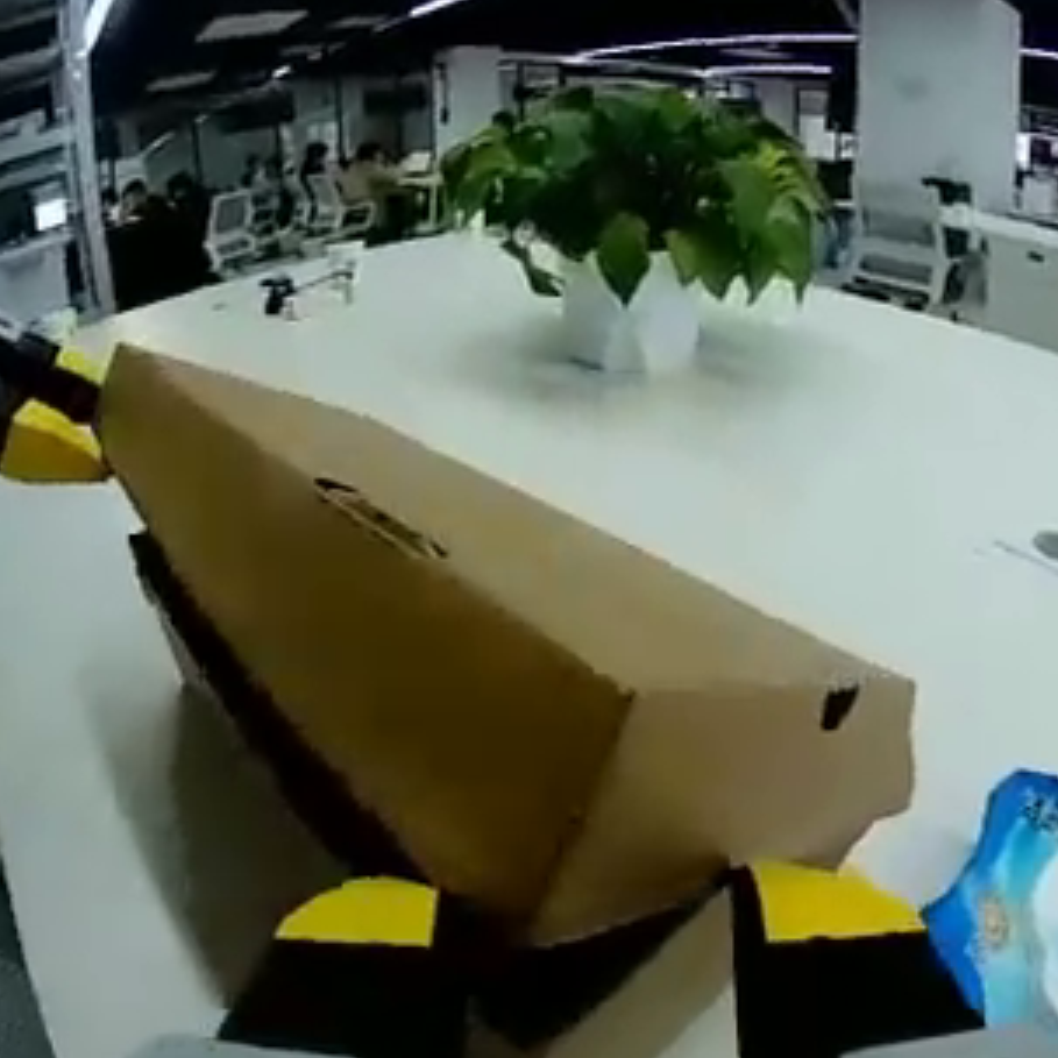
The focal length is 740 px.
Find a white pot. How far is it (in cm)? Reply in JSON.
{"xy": [644, 336], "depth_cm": 70.5}
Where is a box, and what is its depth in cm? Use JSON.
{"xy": [560, 717], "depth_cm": 8.8}
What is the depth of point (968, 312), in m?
2.852
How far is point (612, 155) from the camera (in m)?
0.569
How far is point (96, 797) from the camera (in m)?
0.267
